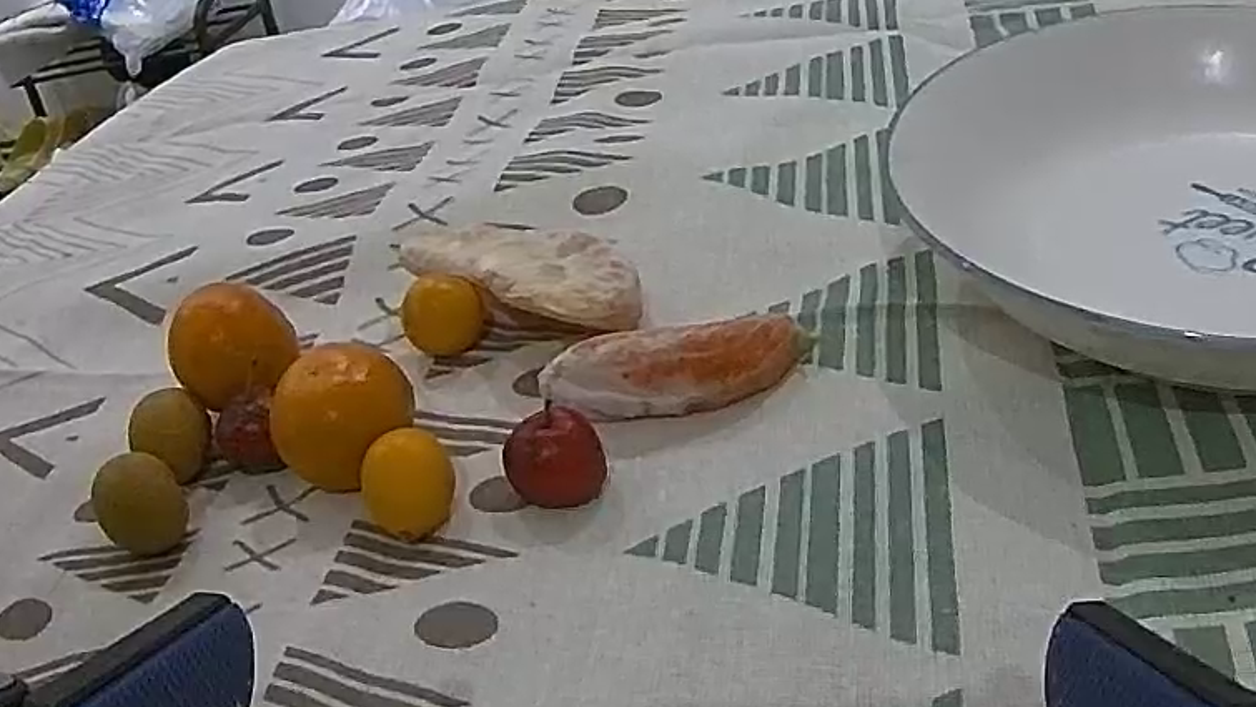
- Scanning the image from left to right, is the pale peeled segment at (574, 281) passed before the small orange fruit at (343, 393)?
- no
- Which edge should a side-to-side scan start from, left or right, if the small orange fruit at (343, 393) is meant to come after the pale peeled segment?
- right
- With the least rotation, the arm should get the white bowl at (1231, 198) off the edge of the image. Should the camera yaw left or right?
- left
